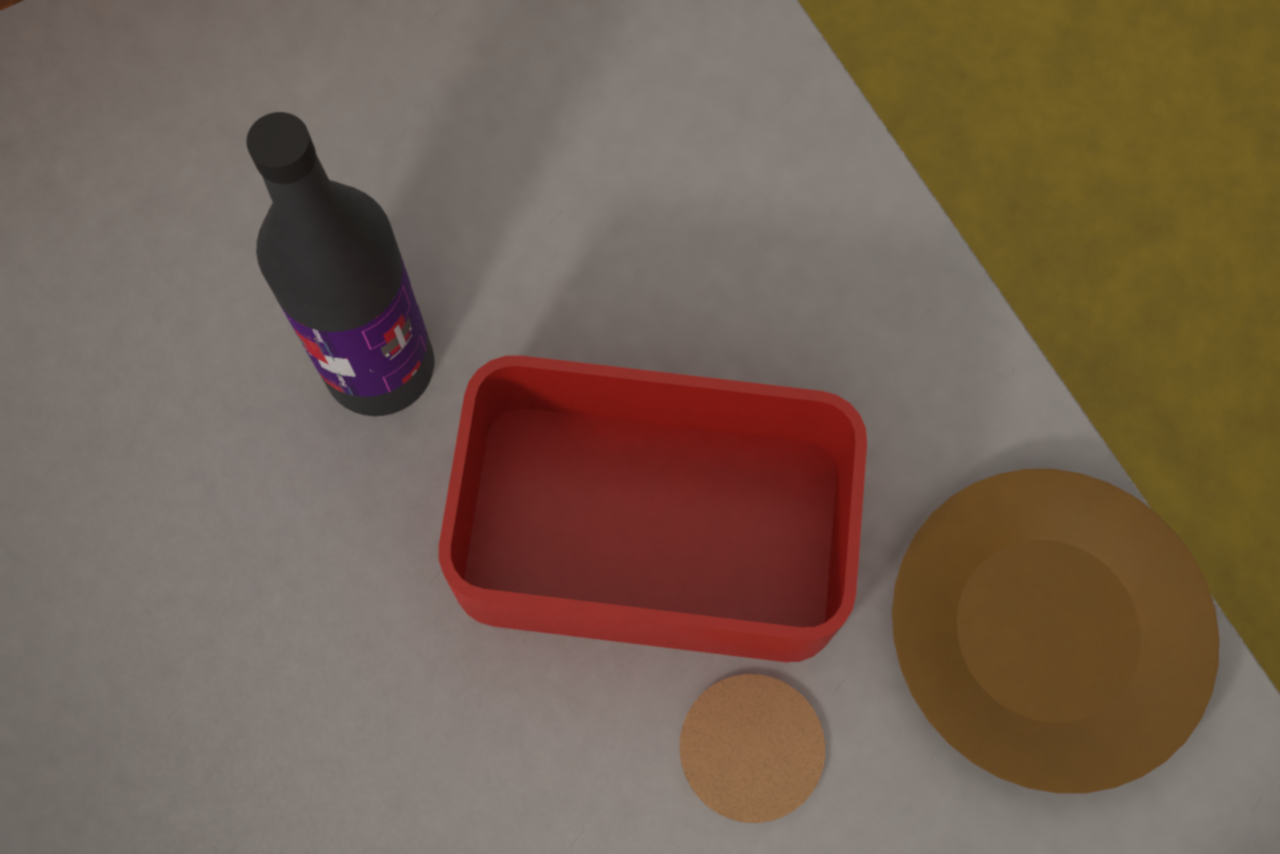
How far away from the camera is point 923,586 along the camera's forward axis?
0.910 metres

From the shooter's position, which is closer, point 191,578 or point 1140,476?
point 191,578

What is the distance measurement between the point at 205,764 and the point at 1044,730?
52.3cm

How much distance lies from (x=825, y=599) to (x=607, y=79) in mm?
411

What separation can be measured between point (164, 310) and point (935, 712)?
22.81 inches

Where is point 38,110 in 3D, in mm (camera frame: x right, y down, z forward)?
(-434, -228, 1025)

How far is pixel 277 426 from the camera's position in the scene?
952 millimetres

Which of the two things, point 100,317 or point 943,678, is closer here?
point 943,678

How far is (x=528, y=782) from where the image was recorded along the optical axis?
0.881 metres

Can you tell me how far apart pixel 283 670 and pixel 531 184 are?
0.376 meters

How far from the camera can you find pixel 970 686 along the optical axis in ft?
2.944

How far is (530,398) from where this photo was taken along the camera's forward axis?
0.934 metres

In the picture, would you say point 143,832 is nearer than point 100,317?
Yes

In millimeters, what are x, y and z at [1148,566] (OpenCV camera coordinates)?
(329, 90, 919)

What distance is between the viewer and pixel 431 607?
36.02 inches

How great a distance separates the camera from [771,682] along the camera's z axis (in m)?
0.899

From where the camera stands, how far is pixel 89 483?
938mm
